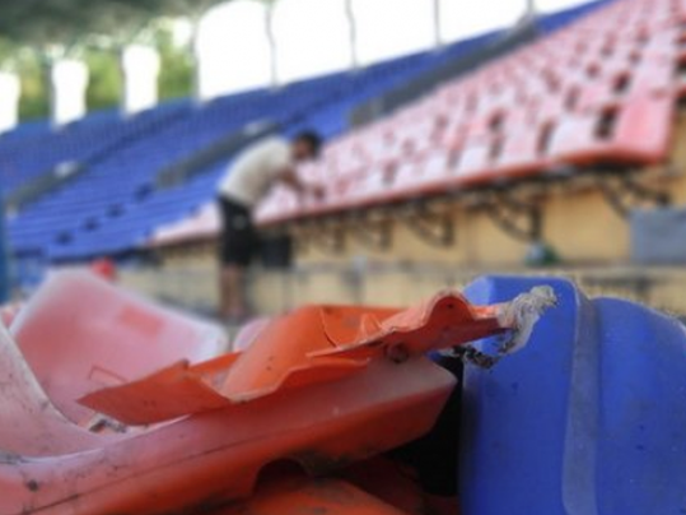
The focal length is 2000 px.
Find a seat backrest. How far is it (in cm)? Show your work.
Pixel: (103, 338)
Edges: (14, 338), (225, 338)
Apparent span = 225 - 14 = 211 px
True span: about 38.3 cm
Distance from the camera = focal length * true span / apparent span = 2000 * 38.3 / 211 = 363.0 cm
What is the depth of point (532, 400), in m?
3.017
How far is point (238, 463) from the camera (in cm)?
294.3
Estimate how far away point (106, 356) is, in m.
3.602
